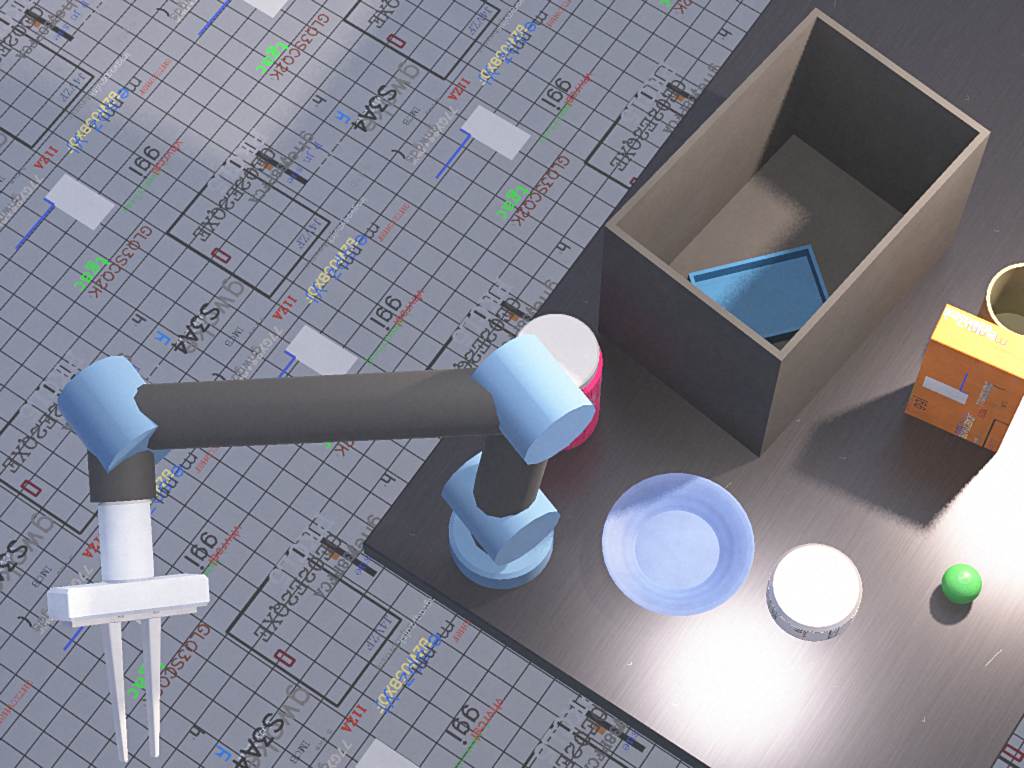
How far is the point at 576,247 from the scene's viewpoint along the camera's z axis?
3.199 metres

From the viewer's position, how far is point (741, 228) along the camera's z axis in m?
2.424

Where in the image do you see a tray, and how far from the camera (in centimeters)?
(768, 291), 239.3 centimeters

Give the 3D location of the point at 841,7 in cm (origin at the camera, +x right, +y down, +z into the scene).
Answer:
(33.8, -38.6, 253.1)

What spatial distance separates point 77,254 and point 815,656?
4.376ft

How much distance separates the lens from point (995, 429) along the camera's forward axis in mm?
2287

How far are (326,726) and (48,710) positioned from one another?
13.12 inches

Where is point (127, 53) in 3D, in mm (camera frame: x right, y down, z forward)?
(-517, -444, 3322)

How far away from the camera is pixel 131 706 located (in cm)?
295.2

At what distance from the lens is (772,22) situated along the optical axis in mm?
2524

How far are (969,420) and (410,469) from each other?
3.137ft

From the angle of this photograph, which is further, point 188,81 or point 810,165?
point 188,81

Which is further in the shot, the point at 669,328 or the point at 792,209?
the point at 792,209

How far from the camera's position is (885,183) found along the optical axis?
2.409m

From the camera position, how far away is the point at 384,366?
3132mm

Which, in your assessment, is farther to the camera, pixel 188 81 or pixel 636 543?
pixel 188 81

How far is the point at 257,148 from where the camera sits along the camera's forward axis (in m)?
3.261

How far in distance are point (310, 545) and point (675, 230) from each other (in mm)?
867

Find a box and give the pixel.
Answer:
[970, 379]
